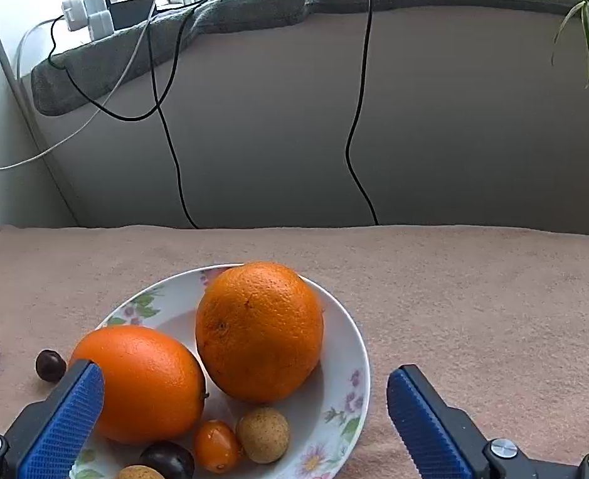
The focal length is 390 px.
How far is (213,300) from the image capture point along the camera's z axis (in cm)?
18.9

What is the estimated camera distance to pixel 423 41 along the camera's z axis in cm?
33.5

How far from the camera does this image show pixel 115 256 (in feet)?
1.127

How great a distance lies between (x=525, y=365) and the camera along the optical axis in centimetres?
19.6

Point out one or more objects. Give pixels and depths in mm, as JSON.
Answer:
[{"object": "cloth-covered table", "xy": [523, 317], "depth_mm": 222}, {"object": "kumquat", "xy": [217, 447], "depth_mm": 165}, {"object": "floral white plate", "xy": [341, 455], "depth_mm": 149}, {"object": "dark cherry", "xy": [169, 466], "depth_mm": 153}]

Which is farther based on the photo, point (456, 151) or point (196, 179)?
point (196, 179)

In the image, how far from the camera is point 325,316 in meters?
0.218

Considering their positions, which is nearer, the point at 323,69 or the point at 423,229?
the point at 423,229

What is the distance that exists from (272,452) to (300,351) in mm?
51

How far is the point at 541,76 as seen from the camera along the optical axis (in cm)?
32.0

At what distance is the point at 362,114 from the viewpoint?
392mm

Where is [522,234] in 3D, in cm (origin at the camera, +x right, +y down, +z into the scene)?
(19.1, -0.7, 28.3)

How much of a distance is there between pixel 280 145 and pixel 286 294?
11.18 inches

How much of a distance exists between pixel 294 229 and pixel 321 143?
13.3cm

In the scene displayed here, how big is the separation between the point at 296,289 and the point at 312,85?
27.2 centimetres

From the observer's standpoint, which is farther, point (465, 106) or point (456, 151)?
point (456, 151)

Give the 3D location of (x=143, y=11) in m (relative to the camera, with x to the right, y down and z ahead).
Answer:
(-0.194, -0.317, 0.435)

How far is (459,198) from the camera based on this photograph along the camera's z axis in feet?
1.394
